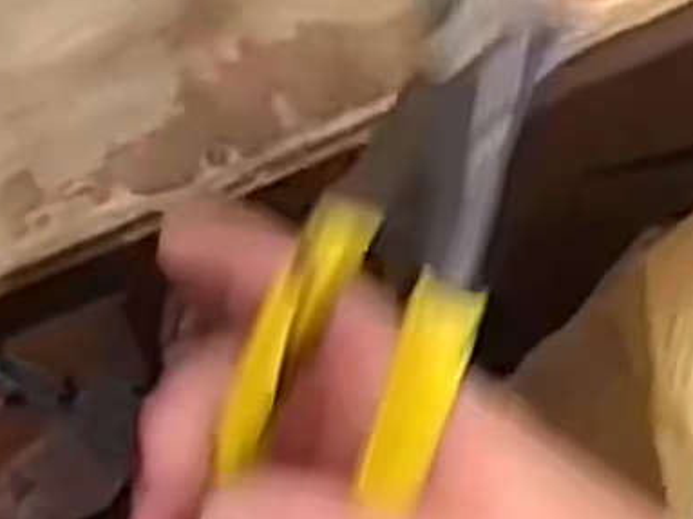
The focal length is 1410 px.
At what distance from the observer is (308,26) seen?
0.405 m

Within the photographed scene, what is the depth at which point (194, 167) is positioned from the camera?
1.272 feet

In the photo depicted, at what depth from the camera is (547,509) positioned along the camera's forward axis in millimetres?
301

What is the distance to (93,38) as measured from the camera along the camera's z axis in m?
0.398

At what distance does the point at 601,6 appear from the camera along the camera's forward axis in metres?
0.406

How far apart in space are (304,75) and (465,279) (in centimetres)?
14.7

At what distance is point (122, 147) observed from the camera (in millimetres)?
390

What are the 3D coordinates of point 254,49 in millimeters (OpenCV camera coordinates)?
(-26, -60, 401)

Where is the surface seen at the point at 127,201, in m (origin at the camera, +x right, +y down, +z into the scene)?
(-0.060, -0.016, 0.385)

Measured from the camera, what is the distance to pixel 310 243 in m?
0.288

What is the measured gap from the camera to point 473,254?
0.267m

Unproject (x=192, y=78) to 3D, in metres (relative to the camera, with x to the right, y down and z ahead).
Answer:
(-0.043, -0.051, 0.396)

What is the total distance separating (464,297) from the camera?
0.271 m
